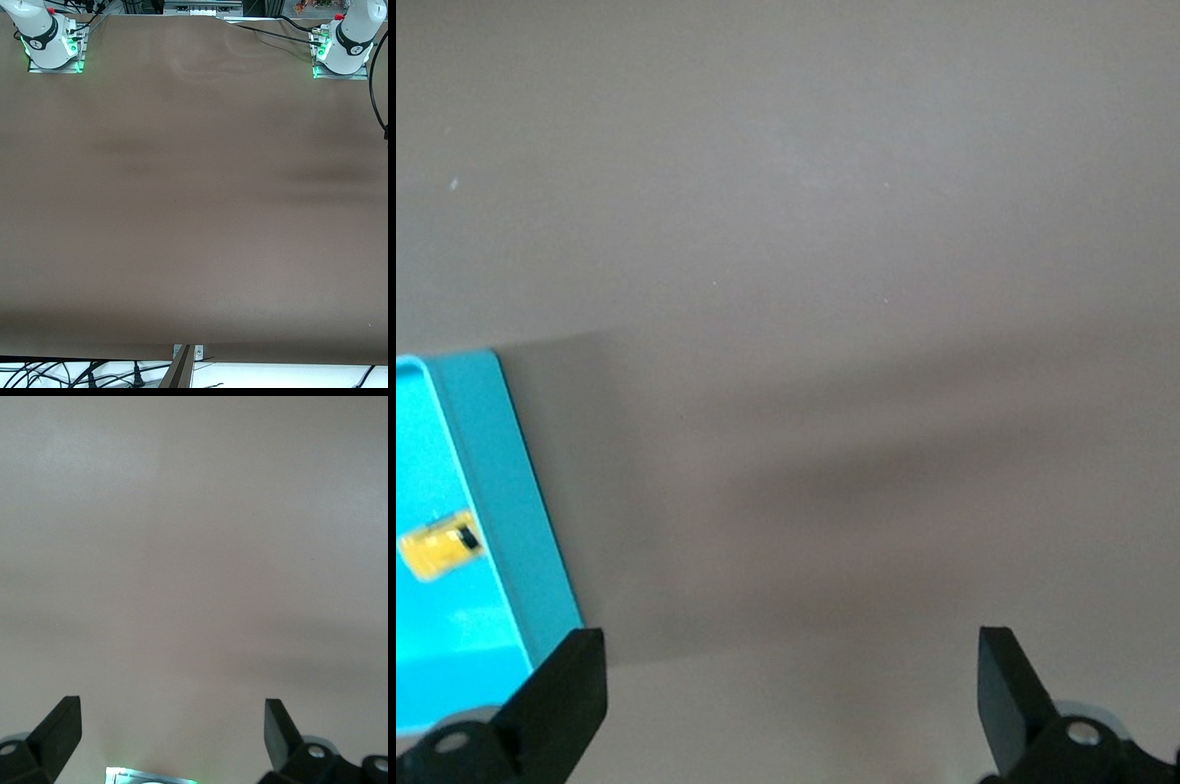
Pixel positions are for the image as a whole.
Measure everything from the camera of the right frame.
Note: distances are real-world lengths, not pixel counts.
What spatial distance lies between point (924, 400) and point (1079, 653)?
292mm

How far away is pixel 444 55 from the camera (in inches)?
20.96

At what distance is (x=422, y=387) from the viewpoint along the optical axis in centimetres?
60.0

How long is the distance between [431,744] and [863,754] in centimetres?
63.6

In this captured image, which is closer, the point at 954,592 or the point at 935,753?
the point at 954,592

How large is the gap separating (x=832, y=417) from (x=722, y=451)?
10.7cm

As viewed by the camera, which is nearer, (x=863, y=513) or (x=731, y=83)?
(x=731, y=83)

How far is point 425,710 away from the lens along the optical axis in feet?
1.955

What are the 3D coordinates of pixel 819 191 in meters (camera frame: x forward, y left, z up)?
(0.514, -0.026, 0.162)

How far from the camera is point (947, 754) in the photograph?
0.626 meters

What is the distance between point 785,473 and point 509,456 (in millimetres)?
246

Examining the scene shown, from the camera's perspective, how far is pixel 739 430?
1.881 feet

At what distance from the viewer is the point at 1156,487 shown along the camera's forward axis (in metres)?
0.530

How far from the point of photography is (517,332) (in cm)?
58.1

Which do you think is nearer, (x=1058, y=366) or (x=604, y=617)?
(x=1058, y=366)

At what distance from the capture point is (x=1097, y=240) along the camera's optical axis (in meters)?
0.491

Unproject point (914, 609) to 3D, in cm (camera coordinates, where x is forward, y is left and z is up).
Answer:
(59.1, -12.1, -20.7)
